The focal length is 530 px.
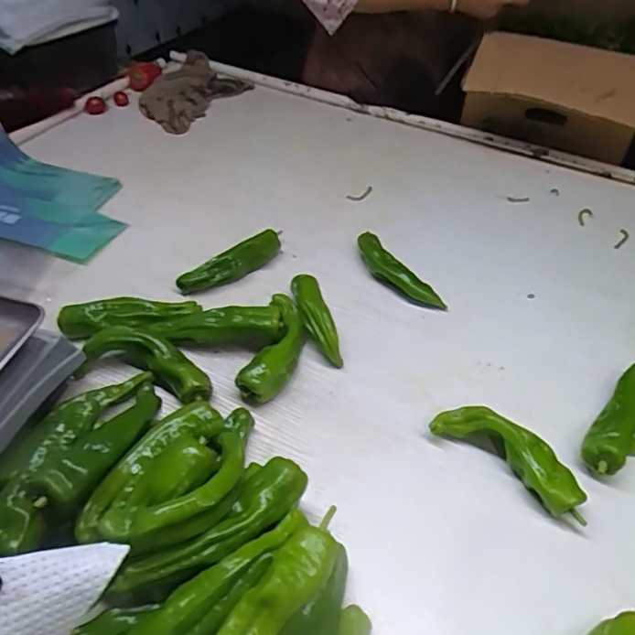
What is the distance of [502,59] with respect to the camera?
777 millimetres

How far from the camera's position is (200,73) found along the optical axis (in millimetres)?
1168

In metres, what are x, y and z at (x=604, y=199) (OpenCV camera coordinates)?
(0.467, -0.193, 0.866)

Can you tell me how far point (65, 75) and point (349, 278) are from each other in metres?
0.940

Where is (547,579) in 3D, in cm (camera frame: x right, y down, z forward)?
(19.9, 22.7, 46.1)

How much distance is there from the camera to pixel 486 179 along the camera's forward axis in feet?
2.909

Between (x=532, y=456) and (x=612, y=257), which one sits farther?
(x=612, y=257)

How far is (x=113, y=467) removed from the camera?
46.2 centimetres

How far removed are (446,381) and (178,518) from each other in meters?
0.337

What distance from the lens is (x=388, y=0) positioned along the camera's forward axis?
84.6cm

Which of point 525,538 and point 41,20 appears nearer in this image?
point 525,538

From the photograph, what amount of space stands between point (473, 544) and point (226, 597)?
0.231m

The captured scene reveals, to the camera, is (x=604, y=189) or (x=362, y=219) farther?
(x=604, y=189)

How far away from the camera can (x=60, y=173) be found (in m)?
0.978

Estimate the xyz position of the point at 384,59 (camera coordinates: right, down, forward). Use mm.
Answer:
(128, -493, 1015)

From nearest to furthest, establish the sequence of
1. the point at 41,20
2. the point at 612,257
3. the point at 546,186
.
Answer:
the point at 612,257
the point at 546,186
the point at 41,20

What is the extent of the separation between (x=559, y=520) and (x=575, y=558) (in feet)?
0.111

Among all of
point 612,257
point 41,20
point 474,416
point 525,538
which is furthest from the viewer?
point 41,20

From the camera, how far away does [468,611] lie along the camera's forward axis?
1.471 ft

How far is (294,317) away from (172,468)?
0.264m

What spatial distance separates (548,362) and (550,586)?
261 millimetres

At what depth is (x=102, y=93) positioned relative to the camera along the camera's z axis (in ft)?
3.772

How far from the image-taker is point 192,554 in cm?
40.9
